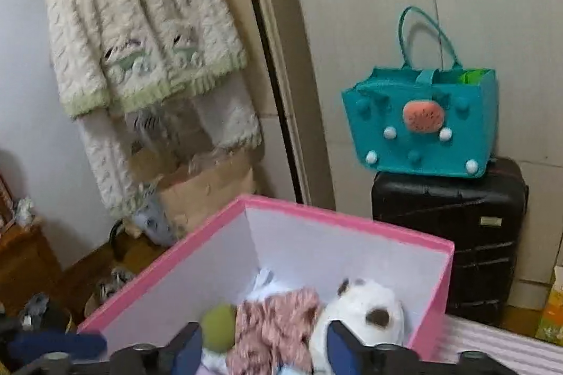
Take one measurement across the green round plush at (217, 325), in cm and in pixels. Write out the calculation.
True span ≈ 4.3 cm
Opposite edges: (216, 352), (219, 304)
Span in the image = √((219 - 216)² + (352 - 304)²) = 48 px
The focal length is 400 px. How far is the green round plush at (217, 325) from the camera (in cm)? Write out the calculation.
Depth = focal length · true span / span in the image = 400 · 4.3 / 48 = 35.8 cm
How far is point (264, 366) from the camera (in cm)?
29.0
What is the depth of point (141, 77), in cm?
92.9
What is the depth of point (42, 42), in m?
1.17
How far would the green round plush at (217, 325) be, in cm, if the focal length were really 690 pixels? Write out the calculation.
Depth = focal length · true span / span in the image = 690 · 4.3 / 48 = 61.8 cm
